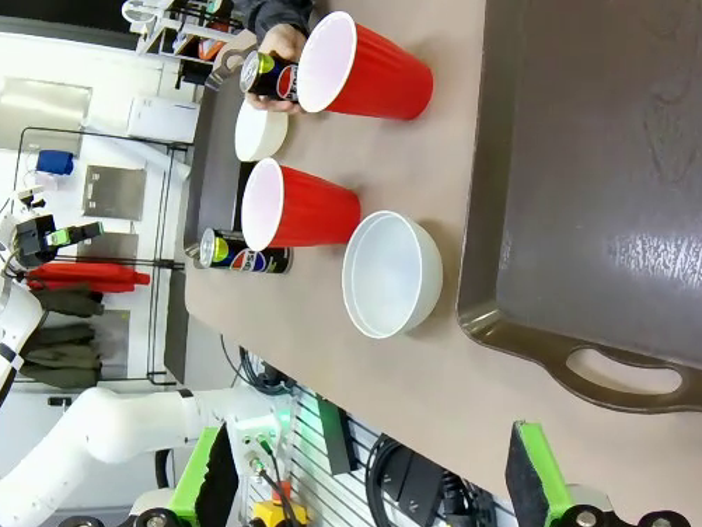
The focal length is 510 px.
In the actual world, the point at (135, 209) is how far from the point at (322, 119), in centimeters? 365.0
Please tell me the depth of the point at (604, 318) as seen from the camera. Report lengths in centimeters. 31.4
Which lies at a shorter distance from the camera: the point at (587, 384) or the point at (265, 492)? point at (587, 384)
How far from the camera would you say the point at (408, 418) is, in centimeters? 47.2
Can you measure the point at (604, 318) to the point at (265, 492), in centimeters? 82.8
